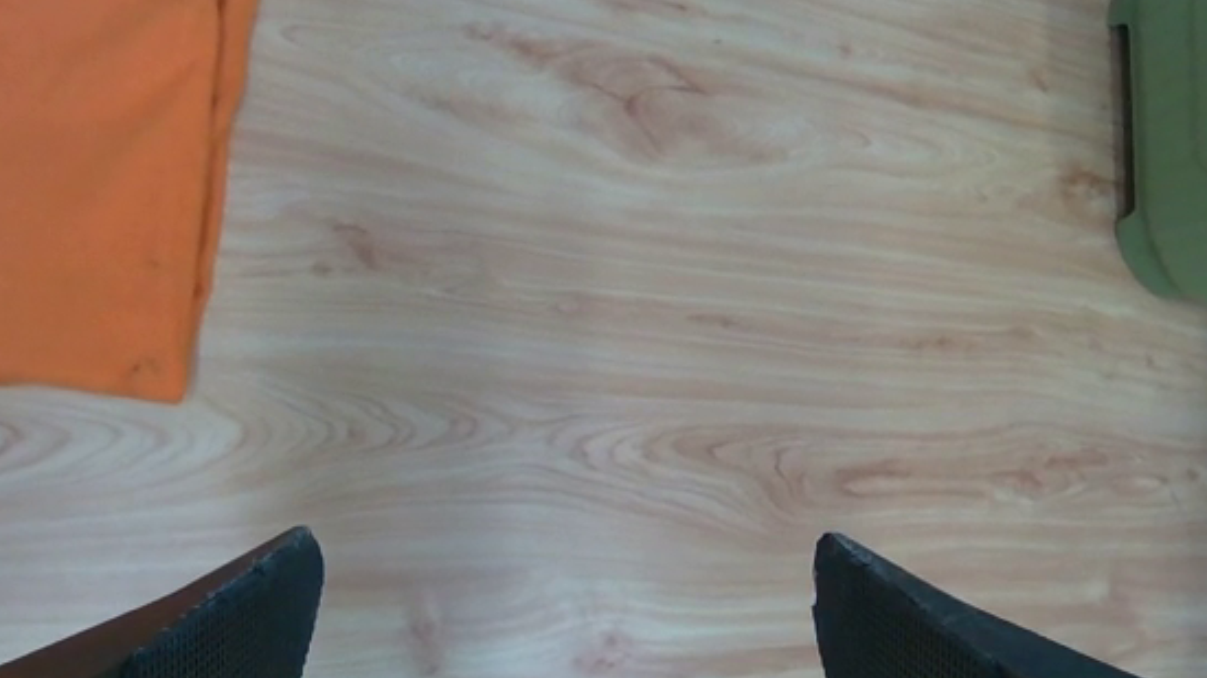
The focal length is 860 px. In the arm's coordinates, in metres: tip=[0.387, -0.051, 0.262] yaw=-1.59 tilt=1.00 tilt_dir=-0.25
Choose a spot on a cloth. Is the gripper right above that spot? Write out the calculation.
Cloth: pixel (51, 55)
Going straight down, the gripper lands at: (378, 536)
Gap right in the picture ≈ -0.130 m
Gap up in the picture ≈ 0.179 m
Picture right, in the arm's axes = (cos(yaw), sin(yaw)) = (cos(-1.59), sin(-1.59)) = (-0.019, -1.000)
Picture up, in the arm's axes = (-sin(yaw), cos(yaw)) = (1.000, -0.019)
Move = gap right · picture right + gap up · picture up = -0.130 · (-0.019, -1.000) + 0.179 · (1.000, -0.019) = (0.181, 0.127) m
Target = tip + move = (0.387, -0.051) + (0.181, 0.127) = (0.568, 0.076) m
Length of the move = √(0.181² + 0.127²) = 0.221 m
Lined up (within 0.02 m)? 0.221 ≥ 0.02, so no
